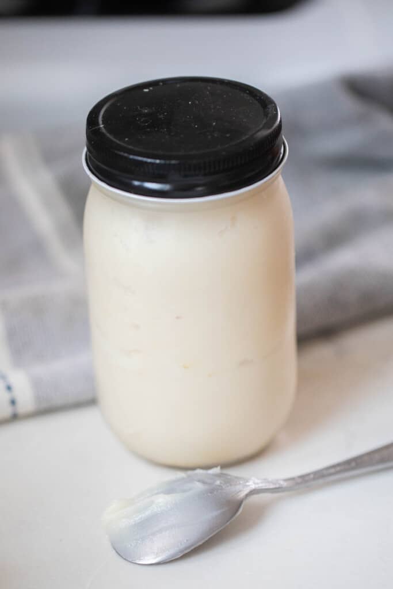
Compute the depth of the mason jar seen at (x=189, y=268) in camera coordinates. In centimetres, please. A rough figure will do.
42 cm
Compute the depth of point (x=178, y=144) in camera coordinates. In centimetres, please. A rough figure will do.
42 cm
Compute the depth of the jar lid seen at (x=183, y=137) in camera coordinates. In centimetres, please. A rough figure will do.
42 cm
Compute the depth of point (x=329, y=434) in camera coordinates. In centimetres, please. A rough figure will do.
50 cm
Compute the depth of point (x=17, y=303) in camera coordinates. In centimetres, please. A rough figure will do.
55 cm
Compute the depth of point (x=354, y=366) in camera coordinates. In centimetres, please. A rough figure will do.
55 cm
